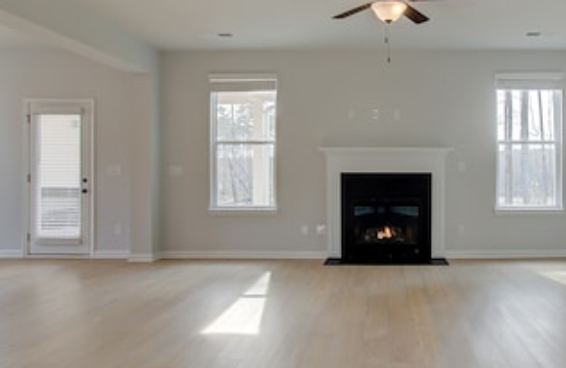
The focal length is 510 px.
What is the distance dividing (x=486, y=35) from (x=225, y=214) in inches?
159

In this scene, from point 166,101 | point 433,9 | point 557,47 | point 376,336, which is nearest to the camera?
point 376,336

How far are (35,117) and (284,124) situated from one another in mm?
3371

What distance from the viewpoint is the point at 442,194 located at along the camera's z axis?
6.41 m

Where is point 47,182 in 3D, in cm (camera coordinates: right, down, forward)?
(-305, -4, 751)

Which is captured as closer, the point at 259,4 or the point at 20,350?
the point at 20,350

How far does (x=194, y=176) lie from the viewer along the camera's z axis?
7145 mm

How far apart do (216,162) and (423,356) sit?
14.9ft

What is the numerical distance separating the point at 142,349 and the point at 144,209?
3.58m

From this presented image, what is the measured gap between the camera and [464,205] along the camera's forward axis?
6430mm

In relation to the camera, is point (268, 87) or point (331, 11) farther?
point (268, 87)

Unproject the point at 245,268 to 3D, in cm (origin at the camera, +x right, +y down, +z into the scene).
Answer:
(-40, 102, 635)

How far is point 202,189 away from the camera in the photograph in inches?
280

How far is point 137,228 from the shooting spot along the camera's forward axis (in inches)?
279

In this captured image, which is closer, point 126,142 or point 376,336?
point 376,336

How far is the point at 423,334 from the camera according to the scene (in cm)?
356

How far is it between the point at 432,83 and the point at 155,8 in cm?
345

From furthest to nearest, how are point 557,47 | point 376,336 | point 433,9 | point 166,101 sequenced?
point 166,101
point 557,47
point 433,9
point 376,336

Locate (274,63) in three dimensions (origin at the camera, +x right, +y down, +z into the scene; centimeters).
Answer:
(-7, -161, 685)

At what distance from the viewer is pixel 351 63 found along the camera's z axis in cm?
665

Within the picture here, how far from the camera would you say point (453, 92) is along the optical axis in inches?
253

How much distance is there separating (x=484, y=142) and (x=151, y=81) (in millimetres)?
4425

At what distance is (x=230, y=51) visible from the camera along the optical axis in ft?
22.8
